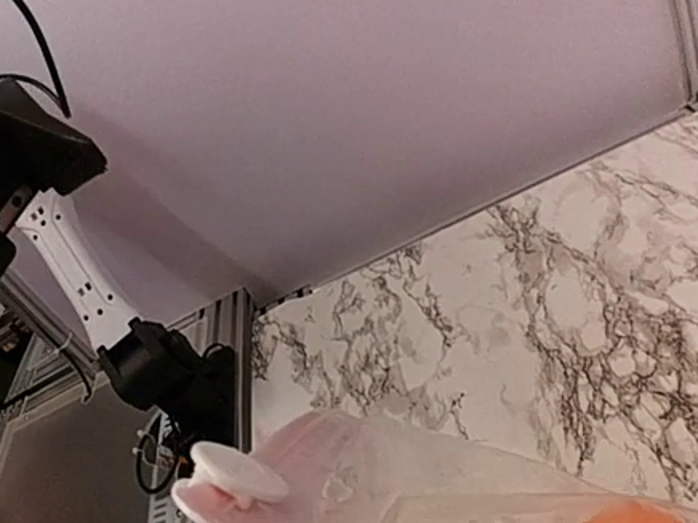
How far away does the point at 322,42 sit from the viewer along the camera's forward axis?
60.7 centimetres

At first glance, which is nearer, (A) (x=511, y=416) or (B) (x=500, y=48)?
(A) (x=511, y=416)

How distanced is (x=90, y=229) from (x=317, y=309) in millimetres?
329

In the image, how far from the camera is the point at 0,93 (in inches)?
8.48

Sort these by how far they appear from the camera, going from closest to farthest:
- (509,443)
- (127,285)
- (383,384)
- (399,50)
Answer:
1. (509,443)
2. (383,384)
3. (399,50)
4. (127,285)

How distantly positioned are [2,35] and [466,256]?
0.615 meters

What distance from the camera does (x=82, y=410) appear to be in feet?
2.480

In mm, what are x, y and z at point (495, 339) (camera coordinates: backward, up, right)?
(-511, -74, 140)

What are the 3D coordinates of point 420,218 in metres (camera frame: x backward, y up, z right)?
(-0.746, 0.059, 0.096)

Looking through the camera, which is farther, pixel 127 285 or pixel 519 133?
pixel 127 285

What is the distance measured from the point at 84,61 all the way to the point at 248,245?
324mm

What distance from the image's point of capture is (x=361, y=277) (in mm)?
683

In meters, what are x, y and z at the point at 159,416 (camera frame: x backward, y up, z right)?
(-0.655, -0.194, -0.242)

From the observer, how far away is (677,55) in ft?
2.145

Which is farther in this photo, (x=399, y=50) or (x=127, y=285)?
(x=127, y=285)

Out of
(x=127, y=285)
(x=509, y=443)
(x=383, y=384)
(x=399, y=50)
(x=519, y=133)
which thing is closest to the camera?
(x=509, y=443)

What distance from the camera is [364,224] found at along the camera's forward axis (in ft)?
2.431

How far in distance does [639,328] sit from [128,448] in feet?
1.972

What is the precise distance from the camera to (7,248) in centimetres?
23.9

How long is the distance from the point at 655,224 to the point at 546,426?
257 mm

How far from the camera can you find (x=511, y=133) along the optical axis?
69.4 centimetres

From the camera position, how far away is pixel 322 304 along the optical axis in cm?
67.5

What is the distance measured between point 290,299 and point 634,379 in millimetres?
440
